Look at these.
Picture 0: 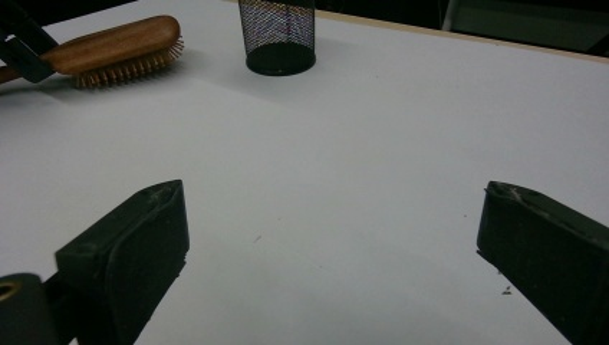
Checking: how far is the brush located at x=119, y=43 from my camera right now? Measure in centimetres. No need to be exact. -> 32 centimetres
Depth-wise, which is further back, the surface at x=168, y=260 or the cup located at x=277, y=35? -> The cup located at x=277, y=35
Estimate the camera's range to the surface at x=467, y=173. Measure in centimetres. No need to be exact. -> 23 centimetres
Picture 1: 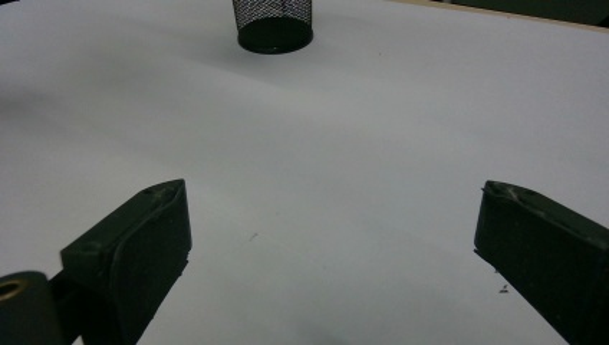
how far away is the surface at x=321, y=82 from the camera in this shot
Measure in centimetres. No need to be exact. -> 28 centimetres
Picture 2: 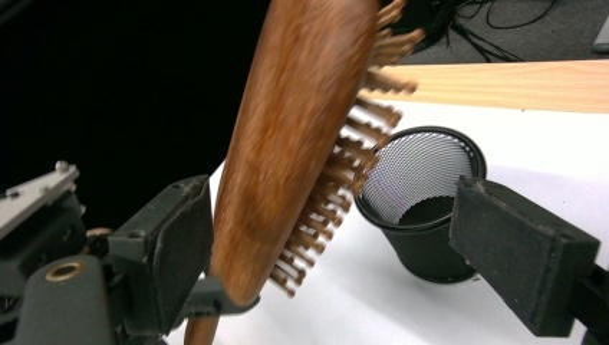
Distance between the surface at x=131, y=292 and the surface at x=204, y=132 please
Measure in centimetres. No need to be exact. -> 133 centimetres
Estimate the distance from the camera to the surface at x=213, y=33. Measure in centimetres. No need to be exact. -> 123 centimetres
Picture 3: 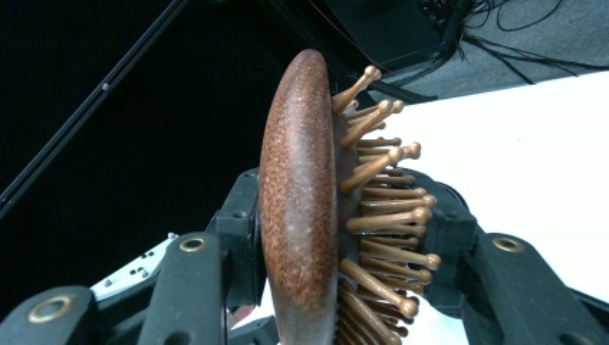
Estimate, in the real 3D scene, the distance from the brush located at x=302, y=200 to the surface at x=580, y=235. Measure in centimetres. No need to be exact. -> 29 centimetres
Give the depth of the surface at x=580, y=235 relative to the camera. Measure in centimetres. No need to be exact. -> 25 centimetres
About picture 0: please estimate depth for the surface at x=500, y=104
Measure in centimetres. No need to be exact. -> 29 centimetres
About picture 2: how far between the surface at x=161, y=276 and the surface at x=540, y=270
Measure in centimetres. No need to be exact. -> 8 centimetres
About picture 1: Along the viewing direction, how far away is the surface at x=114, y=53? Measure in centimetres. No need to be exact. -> 33 centimetres
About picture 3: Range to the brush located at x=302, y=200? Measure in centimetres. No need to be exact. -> 7 centimetres
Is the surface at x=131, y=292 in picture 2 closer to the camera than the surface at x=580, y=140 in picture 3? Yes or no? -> Yes
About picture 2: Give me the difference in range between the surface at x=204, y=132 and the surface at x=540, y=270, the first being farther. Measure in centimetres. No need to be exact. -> 126 centimetres
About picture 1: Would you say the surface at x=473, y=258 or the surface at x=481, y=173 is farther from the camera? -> The surface at x=481, y=173
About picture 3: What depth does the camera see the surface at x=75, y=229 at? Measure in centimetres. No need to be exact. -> 99 centimetres
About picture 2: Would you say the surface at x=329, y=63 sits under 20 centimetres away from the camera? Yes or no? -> Yes
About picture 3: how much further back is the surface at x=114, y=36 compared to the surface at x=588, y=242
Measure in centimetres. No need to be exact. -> 77 centimetres
